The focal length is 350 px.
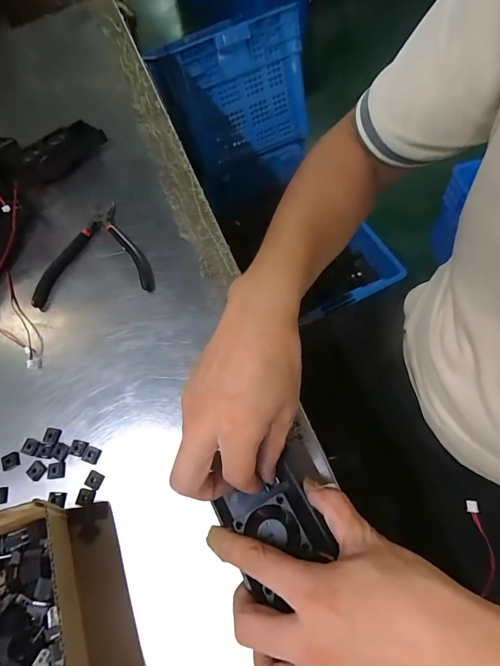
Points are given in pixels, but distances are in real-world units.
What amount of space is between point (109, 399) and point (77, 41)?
2.330ft

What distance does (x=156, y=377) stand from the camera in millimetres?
337

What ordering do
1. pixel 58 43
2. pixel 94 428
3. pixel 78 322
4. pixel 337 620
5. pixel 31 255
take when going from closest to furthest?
pixel 337 620
pixel 94 428
pixel 78 322
pixel 31 255
pixel 58 43

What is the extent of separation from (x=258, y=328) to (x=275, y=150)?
3.534ft

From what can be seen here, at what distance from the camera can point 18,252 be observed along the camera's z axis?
1.463ft

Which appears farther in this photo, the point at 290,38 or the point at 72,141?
the point at 290,38

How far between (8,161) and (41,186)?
0.052 m

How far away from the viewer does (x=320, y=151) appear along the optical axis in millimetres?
328

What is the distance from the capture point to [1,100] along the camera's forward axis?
77.9 centimetres

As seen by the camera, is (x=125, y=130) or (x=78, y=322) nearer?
(x=78, y=322)

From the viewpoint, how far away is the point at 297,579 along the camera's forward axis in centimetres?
19.6

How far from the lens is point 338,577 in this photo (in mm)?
192

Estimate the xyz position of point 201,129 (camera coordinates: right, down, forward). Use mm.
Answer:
(-144, -611, 1062)

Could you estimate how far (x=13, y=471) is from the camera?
317 millimetres

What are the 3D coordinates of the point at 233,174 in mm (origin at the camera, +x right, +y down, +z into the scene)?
(-53, -512, 1144)

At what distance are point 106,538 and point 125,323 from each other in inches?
7.71

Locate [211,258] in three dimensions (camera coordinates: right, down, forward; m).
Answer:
(-0.041, -0.081, 0.384)

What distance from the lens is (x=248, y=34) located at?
90.9 cm

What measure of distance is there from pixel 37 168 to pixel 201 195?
24.3 cm

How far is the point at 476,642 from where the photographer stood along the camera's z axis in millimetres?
167

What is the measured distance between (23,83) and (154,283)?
2.319ft

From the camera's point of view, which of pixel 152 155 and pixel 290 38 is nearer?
pixel 152 155

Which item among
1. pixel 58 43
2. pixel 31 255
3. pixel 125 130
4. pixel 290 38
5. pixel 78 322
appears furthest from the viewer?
pixel 290 38
